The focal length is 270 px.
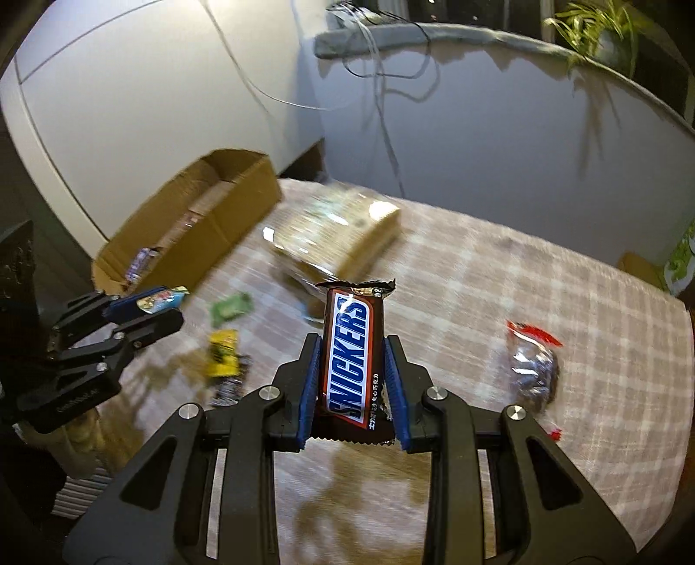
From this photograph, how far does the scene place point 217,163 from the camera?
1.226 feet

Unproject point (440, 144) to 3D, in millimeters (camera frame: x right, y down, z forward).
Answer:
(228, -322, 582)

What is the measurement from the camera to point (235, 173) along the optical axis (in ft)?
1.217

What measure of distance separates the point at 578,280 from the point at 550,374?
0.405ft

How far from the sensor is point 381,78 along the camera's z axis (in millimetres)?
513

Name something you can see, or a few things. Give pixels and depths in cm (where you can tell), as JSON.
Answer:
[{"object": "clear red-topped packet", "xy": [532, 370]}, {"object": "wrapped bread loaf", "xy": [343, 230], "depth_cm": 21.5}]

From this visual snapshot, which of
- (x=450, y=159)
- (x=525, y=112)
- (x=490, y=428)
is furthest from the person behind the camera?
(x=450, y=159)

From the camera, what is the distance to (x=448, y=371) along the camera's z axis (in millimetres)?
174

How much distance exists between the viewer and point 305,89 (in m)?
0.593

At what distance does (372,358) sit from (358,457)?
9.7cm

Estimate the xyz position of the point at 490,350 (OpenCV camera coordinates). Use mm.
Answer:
(107, 57, 176)

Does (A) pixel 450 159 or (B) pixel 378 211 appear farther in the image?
(A) pixel 450 159

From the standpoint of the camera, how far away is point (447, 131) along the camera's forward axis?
1.790ft

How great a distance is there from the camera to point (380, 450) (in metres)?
0.149

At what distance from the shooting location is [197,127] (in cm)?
39.3

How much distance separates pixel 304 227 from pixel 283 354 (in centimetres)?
10.6

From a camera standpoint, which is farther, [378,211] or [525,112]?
[525,112]

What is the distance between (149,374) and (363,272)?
24.3 cm
